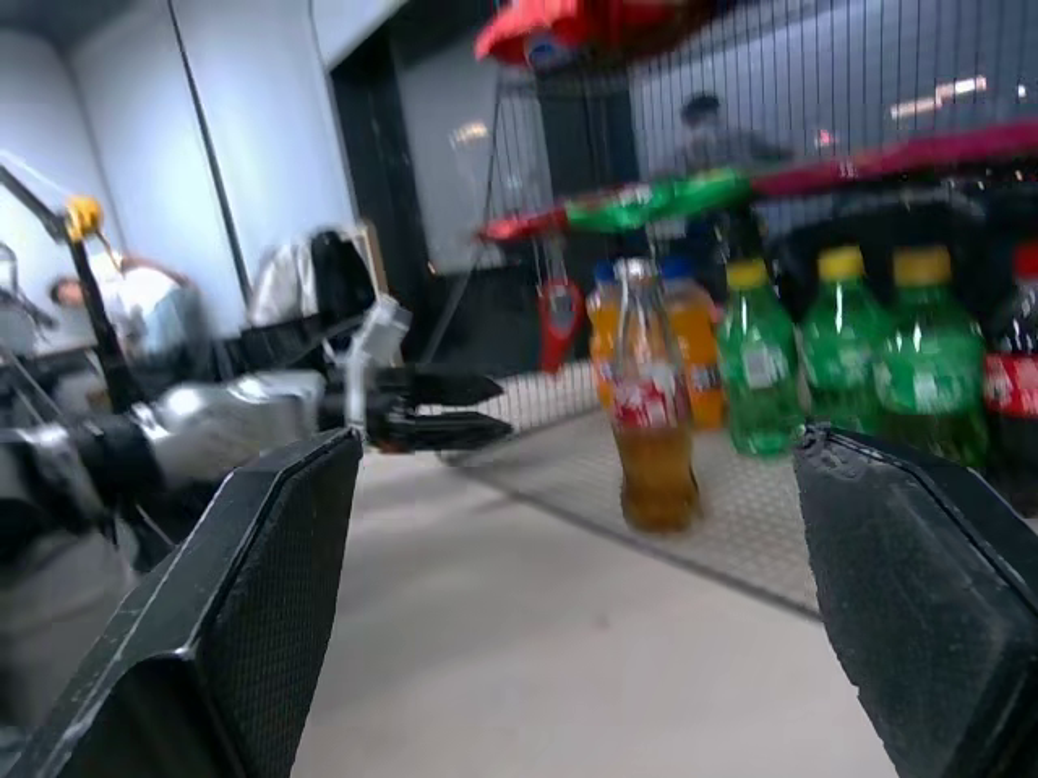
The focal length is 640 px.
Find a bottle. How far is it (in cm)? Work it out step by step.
Position in the image: (651, 393)
Endpoints: (635, 260), (662, 532)
Span in pixels = sqrt((662 - 635)^2 + (532 - 260)^2) = 273 px
Physical span ≈ 17.3 cm
Distance = focal length * physical span / span in pixels = 640 * 17.3 / 273 = 40.6 cm
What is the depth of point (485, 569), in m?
0.407
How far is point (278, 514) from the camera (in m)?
0.071
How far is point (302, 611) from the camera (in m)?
0.075
